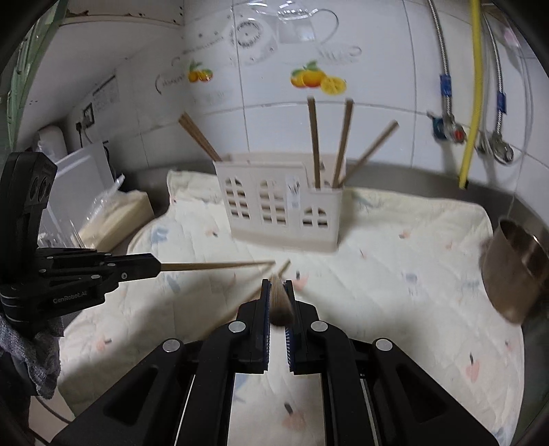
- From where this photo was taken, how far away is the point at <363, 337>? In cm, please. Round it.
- 20 centimeters
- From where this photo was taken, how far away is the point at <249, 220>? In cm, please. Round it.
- 34 centimeters
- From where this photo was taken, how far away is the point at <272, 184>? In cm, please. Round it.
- 28 centimeters
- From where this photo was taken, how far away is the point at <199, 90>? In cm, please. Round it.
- 36 centimeters
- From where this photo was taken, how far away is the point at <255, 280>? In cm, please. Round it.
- 29 centimeters
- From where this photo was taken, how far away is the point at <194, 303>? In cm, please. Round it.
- 26 centimeters
